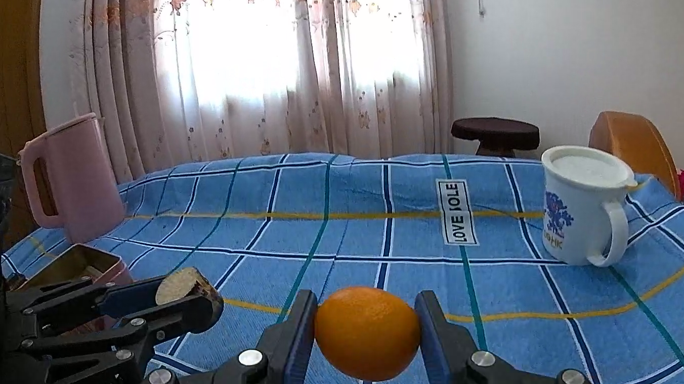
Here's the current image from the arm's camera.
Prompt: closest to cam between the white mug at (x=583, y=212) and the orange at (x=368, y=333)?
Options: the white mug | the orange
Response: the orange

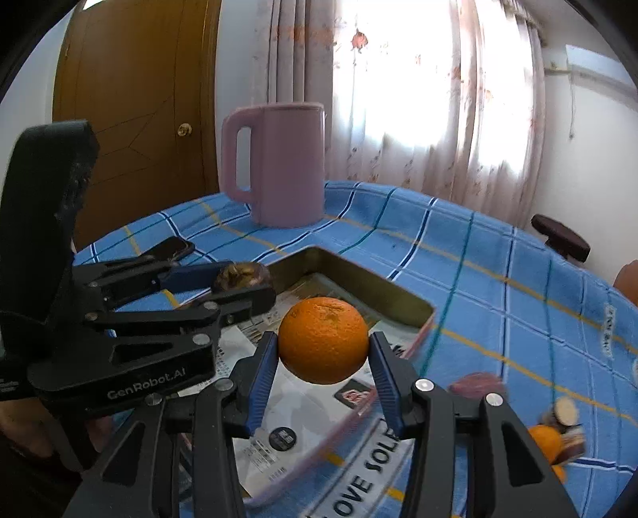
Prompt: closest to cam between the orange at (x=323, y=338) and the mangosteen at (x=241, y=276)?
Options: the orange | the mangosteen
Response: the orange

